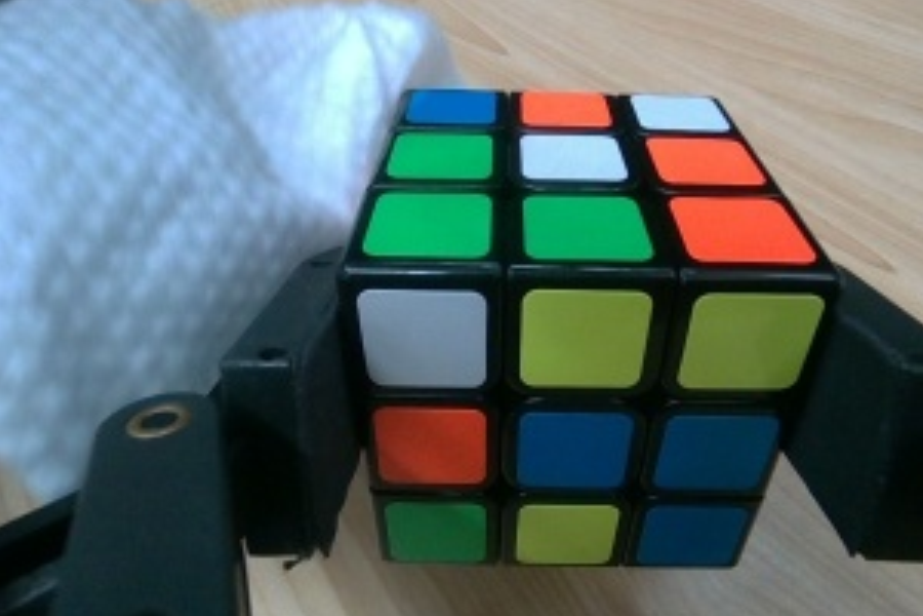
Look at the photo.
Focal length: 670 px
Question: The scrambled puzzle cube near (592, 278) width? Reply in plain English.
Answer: Maybe 5.0cm.

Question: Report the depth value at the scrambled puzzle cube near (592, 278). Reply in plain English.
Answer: I'd say 6.6cm.

